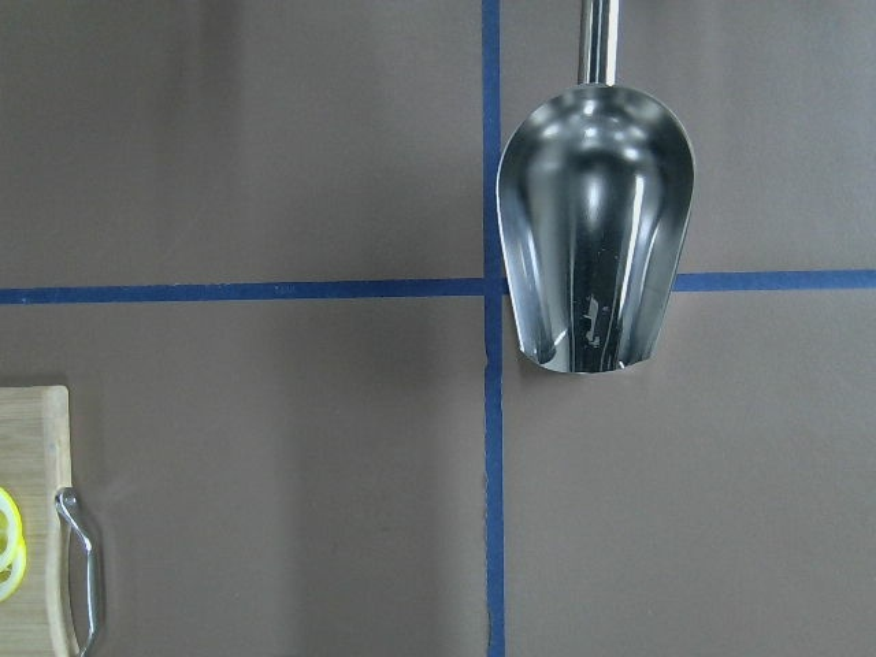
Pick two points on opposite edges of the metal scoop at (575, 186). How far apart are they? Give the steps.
True size: about 9.6 cm
Edge pixels: (496, 186), (693, 186)
Size in the image = 693 - 496 = 197 px
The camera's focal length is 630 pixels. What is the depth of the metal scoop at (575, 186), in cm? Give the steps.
Distance from the camera = focal length * true size / size in the image = 630 * 9.6 / 197 = 30.7 cm
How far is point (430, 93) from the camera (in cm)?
36.5
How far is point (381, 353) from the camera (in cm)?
36.7
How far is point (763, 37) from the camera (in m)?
0.345
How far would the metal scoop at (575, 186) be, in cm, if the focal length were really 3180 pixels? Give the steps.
Distance from the camera = focal length * true size / size in the image = 3180 * 9.6 / 197 = 155.0 cm
